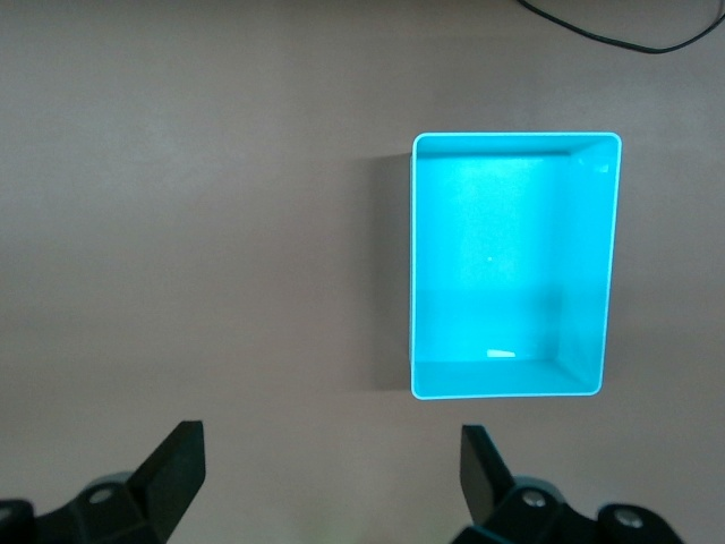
i need the depth for pixel 607,75
Roughly is fine. Tell me briefly.
Somewhere near 58 centimetres.
What's the z-distance of pixel 518,113 from the camera? Roughly is fine. Tell me briefly.
59 centimetres from the camera.
So how far away from us is pixel 293,34 in this picture? Roughly is fine. Answer in a sentence.
I'd estimate 57 centimetres.
